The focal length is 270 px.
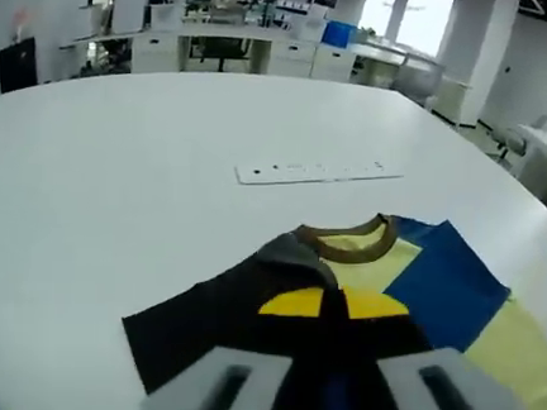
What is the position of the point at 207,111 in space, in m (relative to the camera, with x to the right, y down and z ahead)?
(-0.156, -0.202, 0.567)

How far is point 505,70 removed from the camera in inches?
118.41

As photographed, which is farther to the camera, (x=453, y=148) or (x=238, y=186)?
(x=453, y=148)

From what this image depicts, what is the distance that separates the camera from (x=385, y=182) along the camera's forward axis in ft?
1.431

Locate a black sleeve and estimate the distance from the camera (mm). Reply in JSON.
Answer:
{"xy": [217, 316], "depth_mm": 220}

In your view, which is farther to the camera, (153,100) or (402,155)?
(153,100)

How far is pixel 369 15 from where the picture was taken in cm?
529.1

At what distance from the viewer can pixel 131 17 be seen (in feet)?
4.838

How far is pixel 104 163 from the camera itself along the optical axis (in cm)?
38.1

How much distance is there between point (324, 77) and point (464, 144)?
183.6 cm

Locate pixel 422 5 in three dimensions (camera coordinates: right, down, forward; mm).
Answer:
(3108, -4468, 4057)

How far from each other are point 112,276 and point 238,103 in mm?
513

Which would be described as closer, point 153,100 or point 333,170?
point 333,170

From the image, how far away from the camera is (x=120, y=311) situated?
0.710 ft

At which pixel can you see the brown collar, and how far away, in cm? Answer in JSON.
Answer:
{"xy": [350, 239], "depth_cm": 31.5}

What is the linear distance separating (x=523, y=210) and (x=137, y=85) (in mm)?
1083

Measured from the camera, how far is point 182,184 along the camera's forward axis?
37.2 cm

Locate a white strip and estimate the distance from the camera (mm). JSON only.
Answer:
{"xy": [318, 173], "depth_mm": 431}

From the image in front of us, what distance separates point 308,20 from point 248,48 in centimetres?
102.5

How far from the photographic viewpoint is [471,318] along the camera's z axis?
0.227 metres
